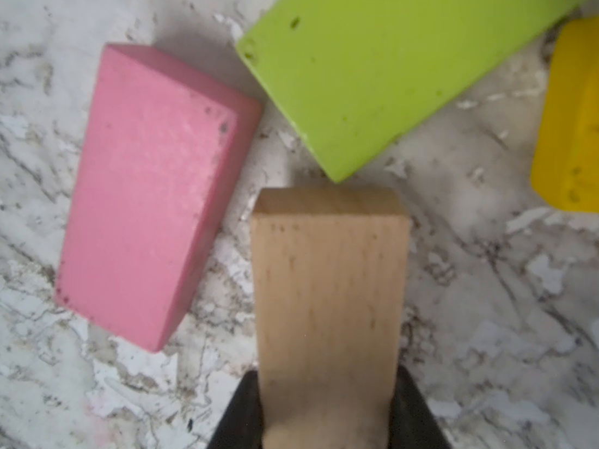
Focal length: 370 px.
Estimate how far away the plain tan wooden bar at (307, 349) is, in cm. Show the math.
Actual size ≈ 2.8 cm
Edge pixels: (258, 349), (397, 349)
Apparent size = 397 - 258 = 139 px
Depth = focal length · actual size / apparent size = 370 · 2.8 / 139 = 7.5 cm
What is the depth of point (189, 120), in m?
0.069
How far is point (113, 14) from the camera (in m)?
0.081
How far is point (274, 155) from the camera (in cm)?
8.4
